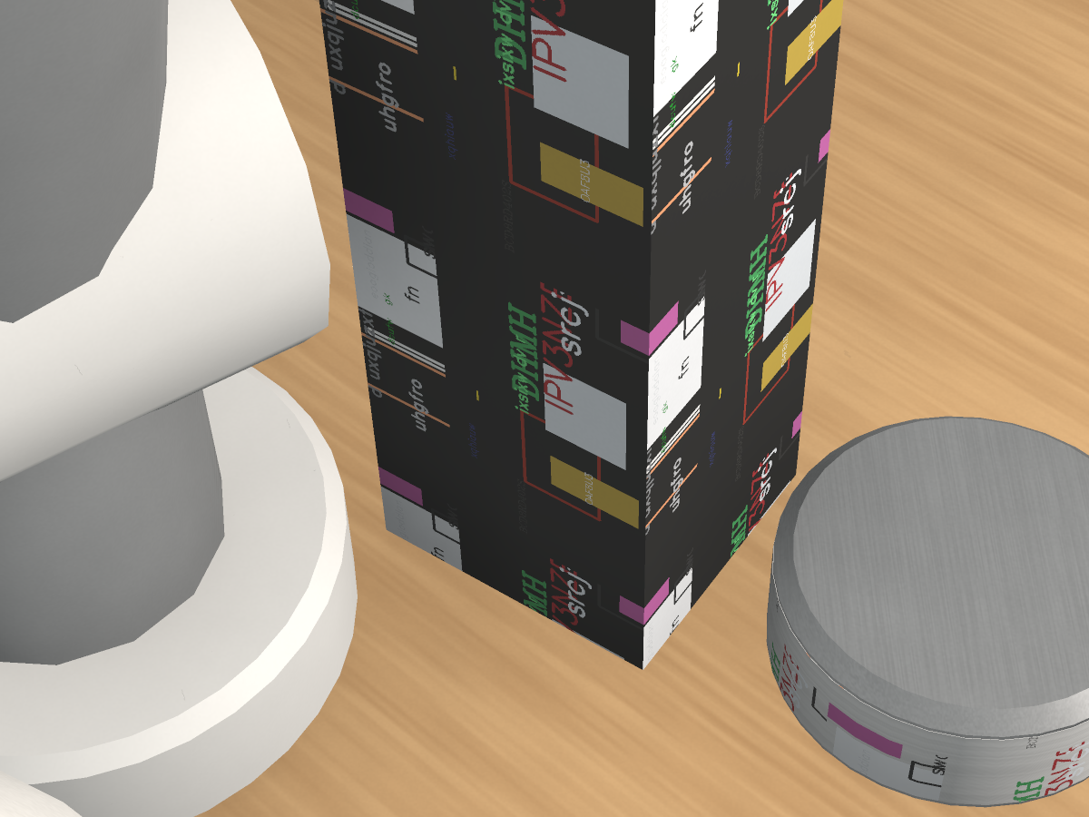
<question>which one closer to camera, the can located at 940,610 or the point at 327,105? Use a full sentence.</question>
<answer>Checking the can located at 940,610 against the point at 327,105, the one with less depth is the can located at 940,610.</answer>
<question>what is distance of the point at 291,651 to the camera
Report lengths in cm. Use a full sentence.</question>
<answer>The z-distance from the camera to the point at 291,651 is 45.2 centimeters.</answer>
<question>How much distance separates the camera from the point at 656,340? Report lengths in cm. Use a full sentence.</question>
<answer>The point at 656,340 is at a depth of 40.7 centimeters.</answer>
<question>Please tell me the depth of the point at 254,502 as seen from the camera. Report lengths in cm. Use a full sentence.</question>
<answer>From where the picture was taken, the point at 254,502 is about 47.5 centimeters away.</answer>
<question>What depth would a depth sensor at the camera report for the point at 399,379? Report lengths in cm. Use a full sentence.</question>
<answer>The estimated depth of the point at 399,379 from the camera is 46.4 centimeters.</answer>
<question>how far away is the point at 418,681 from the camera in this shot
Report lengths in cm. Use a full sentence.</question>
<answer>Along the camera's viewing axis, the point at 418,681 is 48.5 centimeters out.</answer>
<question>Looking at this photo, what's the depth of the point at 1069,448? Report lengths in cm. Use a full sentence.</question>
<answer>The camera sees the point at 1069,448 at a depth of 47.9 centimeters.</answer>
<question>distance the can located at 940,610 and the point at 291,651
Report lengths in cm. Use a full sentence.</question>
<answer>The straight-line distance between the can located at 940,610 and the point at 291,651 is 13.5 centimeters.</answer>
